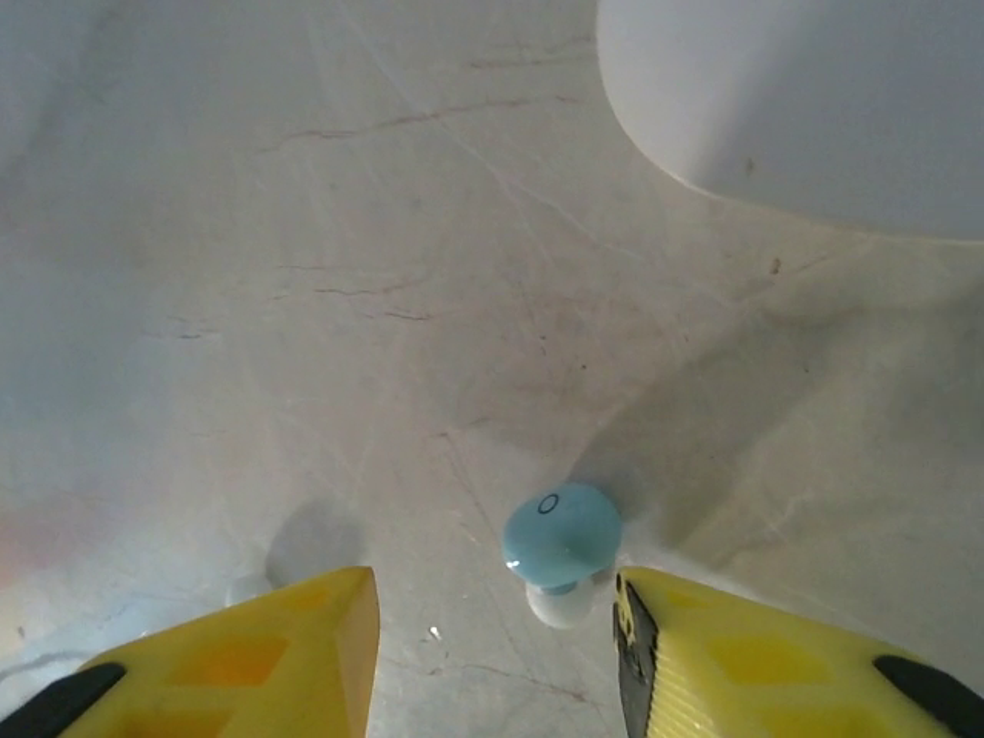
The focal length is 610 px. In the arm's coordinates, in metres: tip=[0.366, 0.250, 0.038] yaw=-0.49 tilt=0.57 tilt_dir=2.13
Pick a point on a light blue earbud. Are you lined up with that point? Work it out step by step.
Light blue earbud: pixel (561, 538)
Spot straight below the gripper: (524, 568)
Offset right in the picture ≈ 0.007 m
Offset up in the picture ≈ 0.007 m
Picture right, in the arm's axes = (cos(yaw), sin(yaw)) = (cos(-0.49), sin(-0.49)) = (0.882, -0.471)
Picture up, in the arm's axes = (-sin(yaw), cos(yaw)) = (0.471, 0.882)
Move = offset right × picture right + offset up × picture up = 0.007 × (0.882, -0.471) + 0.007 × (0.471, 0.882) = (0.009, 0.003) m
Target = tip + move = (0.366, 0.250) + (0.009, 0.003) = (0.375, 0.253) m
Length of the move = √(0.009² + 0.003²) = 0.009 m
Lined up (within 0.02 m)? 0.009 < 0.02, so yes
